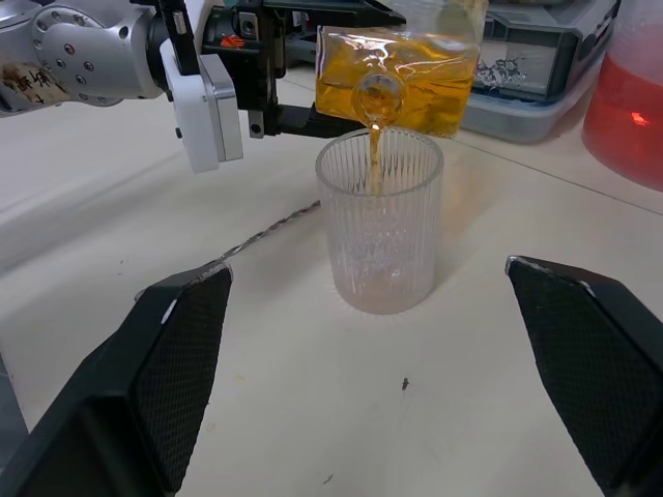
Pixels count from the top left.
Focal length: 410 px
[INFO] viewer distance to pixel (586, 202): 31.1 cm
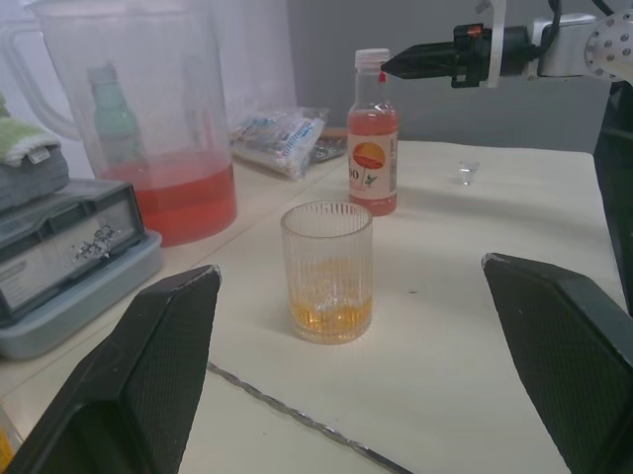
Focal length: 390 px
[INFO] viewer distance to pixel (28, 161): 34.8 cm
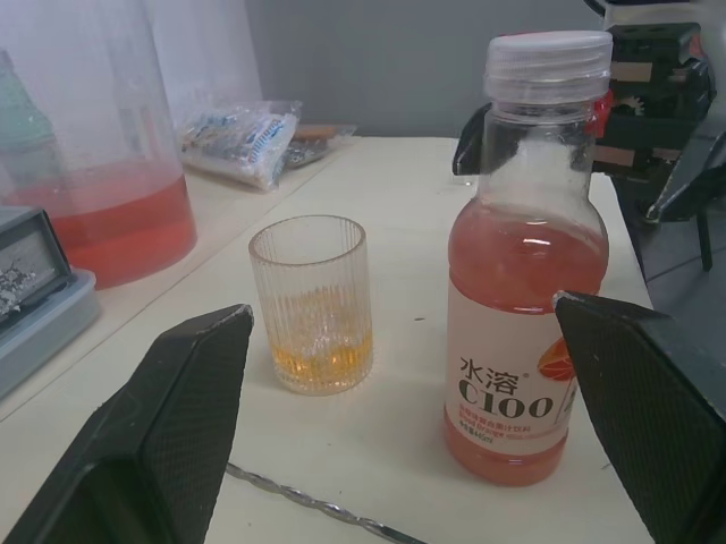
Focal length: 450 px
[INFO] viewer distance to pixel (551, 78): 13.4 cm
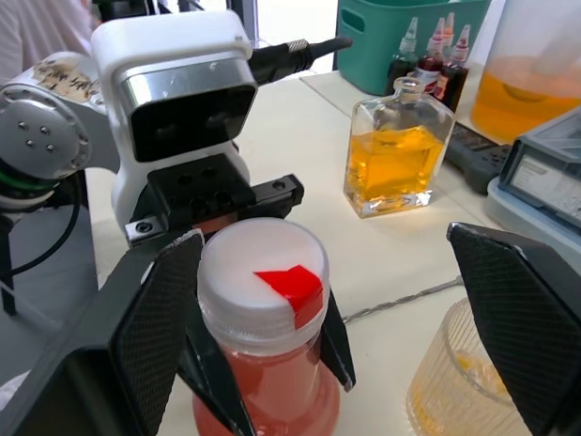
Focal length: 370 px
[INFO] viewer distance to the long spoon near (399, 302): 32.8 cm
